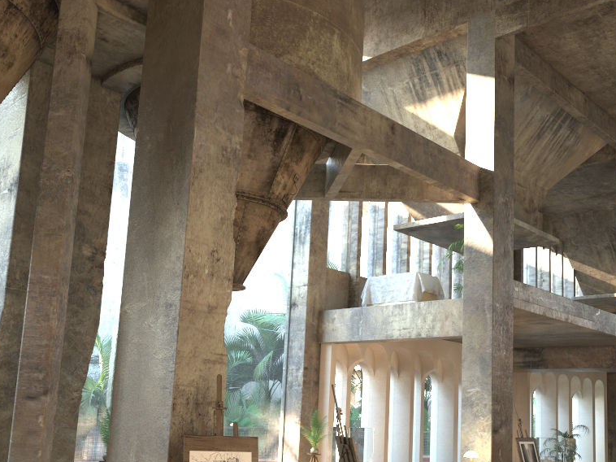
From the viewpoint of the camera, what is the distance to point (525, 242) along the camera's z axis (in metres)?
17.4

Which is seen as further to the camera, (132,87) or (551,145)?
(551,145)

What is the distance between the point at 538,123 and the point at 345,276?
18.9 ft

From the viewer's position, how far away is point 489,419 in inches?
463

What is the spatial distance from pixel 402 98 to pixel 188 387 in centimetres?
1068

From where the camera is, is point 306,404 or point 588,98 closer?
point 306,404

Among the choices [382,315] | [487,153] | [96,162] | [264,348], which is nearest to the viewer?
[96,162]

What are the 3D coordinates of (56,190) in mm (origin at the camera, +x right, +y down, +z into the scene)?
(-2675, -416, 7826)

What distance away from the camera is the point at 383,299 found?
15.3m

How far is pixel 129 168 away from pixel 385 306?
38.1 metres

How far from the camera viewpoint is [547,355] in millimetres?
18911

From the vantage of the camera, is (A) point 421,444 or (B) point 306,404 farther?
(A) point 421,444

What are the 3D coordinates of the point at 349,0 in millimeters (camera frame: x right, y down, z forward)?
(628, -3447, 11134)

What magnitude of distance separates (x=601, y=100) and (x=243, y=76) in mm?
11814

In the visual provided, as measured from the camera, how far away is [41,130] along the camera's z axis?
9.99m

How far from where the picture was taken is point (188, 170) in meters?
7.27

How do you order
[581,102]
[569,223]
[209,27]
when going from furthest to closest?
[569,223]
[581,102]
[209,27]

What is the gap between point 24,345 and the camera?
7.41m

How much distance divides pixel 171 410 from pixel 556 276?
20515 mm

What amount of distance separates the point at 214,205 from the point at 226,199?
0.17 metres

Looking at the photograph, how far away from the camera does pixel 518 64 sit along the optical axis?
47.4 feet

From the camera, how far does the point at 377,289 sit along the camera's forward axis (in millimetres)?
15507

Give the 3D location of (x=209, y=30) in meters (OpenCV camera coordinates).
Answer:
(-1.01, -2.06, 7.69)
